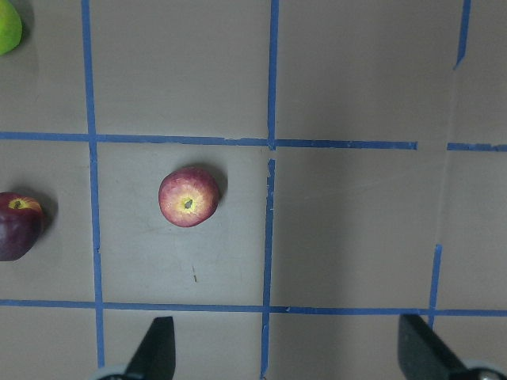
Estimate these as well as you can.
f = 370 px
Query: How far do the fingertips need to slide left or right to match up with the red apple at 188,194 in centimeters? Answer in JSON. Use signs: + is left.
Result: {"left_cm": 9.4}
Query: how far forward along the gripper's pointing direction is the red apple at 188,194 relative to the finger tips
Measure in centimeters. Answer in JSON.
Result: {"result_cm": 28.2}
